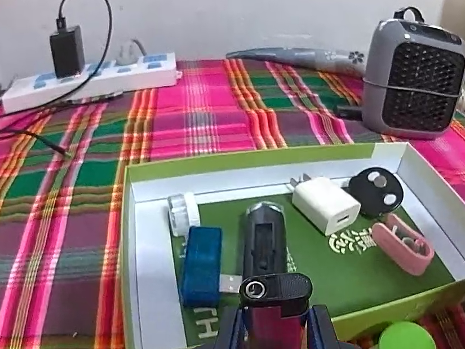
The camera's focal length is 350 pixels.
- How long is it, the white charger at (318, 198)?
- 1.9 inches
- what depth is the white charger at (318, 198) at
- 9.5 inches
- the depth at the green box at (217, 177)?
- 10.1 inches
